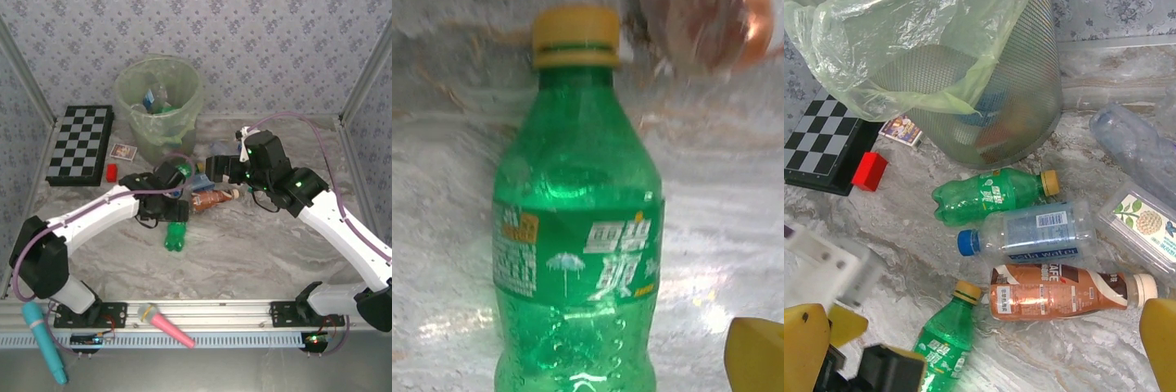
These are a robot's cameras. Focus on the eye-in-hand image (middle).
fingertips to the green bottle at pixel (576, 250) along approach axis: 1.6 inches
